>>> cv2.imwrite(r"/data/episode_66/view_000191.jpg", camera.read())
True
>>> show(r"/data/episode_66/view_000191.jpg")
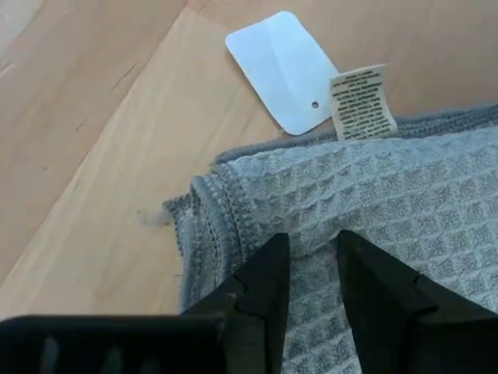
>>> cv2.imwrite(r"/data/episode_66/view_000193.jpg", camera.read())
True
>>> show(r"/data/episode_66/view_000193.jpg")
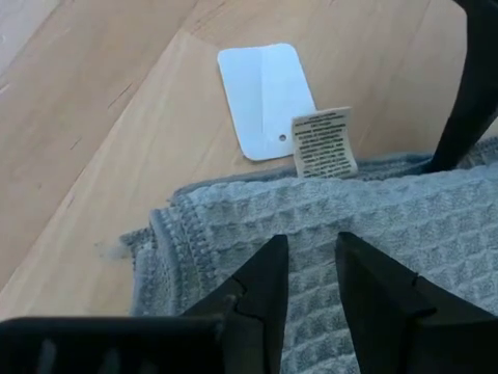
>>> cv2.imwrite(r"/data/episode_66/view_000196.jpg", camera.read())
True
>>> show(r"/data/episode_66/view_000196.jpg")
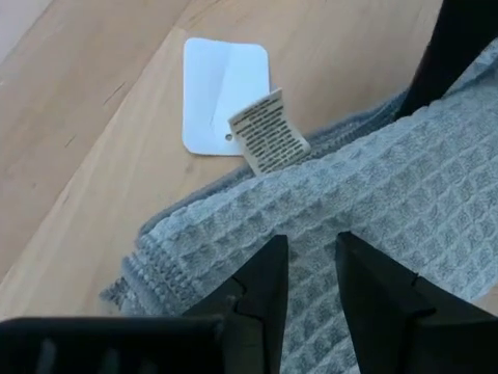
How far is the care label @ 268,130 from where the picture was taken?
13.8 centimetres
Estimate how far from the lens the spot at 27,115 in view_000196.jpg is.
13.4 centimetres
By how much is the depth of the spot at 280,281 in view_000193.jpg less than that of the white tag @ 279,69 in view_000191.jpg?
6.2 centimetres
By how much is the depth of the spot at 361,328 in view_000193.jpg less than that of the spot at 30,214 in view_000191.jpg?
5.1 centimetres
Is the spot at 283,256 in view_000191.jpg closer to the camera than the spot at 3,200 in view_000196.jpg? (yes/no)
yes
